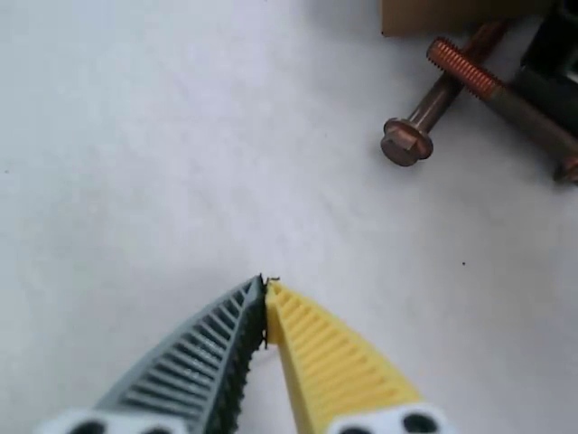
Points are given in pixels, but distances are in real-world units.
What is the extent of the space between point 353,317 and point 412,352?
0.02 metres

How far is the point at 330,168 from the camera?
0.548 ft

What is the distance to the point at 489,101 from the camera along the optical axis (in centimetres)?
15.0

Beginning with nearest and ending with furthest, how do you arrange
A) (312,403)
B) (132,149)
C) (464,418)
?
(312,403), (464,418), (132,149)

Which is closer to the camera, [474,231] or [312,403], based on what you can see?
[312,403]

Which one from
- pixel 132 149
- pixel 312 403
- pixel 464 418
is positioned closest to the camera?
pixel 312 403

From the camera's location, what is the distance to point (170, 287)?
16.6 centimetres

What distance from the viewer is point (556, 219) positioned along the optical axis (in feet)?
0.48

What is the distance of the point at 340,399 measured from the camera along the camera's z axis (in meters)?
0.08

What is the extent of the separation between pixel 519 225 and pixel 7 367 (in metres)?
0.21

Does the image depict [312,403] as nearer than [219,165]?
Yes

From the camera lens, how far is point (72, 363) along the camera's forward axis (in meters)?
0.16

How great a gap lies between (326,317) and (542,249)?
87mm

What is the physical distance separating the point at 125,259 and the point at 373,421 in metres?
0.13

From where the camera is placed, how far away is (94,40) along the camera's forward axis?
213 mm

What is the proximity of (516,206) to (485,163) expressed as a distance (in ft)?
0.07

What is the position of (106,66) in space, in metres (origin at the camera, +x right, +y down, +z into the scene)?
(-0.092, -0.076, 0.206)

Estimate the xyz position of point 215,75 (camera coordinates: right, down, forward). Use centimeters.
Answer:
(-3.4, -6.7, 19.1)

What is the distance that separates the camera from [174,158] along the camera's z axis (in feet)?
0.60

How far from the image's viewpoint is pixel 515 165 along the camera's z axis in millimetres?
154

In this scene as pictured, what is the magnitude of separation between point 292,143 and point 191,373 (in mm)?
110

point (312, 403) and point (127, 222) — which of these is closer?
point (312, 403)

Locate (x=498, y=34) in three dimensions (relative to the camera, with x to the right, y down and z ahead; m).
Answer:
(0.085, -0.074, 0.165)
